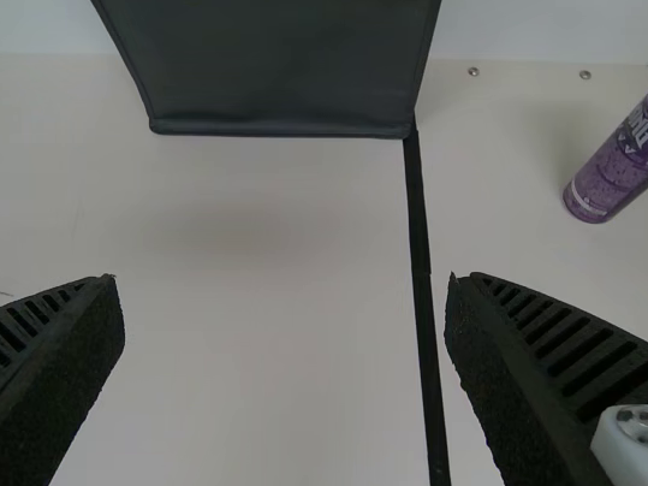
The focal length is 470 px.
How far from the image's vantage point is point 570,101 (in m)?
0.579

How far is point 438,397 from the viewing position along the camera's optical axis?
1.373 ft

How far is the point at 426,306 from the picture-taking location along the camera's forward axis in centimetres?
45.7

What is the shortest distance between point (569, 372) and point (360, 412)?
0.359 meters

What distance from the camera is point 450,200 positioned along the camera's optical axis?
1.678ft

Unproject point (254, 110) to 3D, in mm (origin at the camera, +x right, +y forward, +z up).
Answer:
(-76, 518, 145)

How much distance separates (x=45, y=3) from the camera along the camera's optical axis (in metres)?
0.540

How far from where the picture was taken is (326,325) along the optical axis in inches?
17.58

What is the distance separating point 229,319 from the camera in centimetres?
44.8

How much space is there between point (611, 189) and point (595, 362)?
44.0 centimetres

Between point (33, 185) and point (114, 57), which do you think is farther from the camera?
point (114, 57)

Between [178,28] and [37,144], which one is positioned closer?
[178,28]

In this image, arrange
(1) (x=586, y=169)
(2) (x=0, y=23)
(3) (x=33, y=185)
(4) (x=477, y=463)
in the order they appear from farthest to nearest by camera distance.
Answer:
(2) (x=0, y=23)
(3) (x=33, y=185)
(1) (x=586, y=169)
(4) (x=477, y=463)

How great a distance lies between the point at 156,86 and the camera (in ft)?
1.610

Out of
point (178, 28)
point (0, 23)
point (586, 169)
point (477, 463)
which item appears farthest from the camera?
point (0, 23)

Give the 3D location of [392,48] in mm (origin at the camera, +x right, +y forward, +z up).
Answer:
(64, 446, 181)

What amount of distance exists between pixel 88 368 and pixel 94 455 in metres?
0.366

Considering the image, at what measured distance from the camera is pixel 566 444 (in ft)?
0.211

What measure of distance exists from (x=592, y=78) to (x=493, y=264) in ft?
1.001

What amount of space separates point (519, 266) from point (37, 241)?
1.621ft

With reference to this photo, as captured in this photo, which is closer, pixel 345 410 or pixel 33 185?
pixel 345 410

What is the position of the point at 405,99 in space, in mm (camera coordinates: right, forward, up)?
(86, 501, 151)

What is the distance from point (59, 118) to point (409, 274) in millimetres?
441
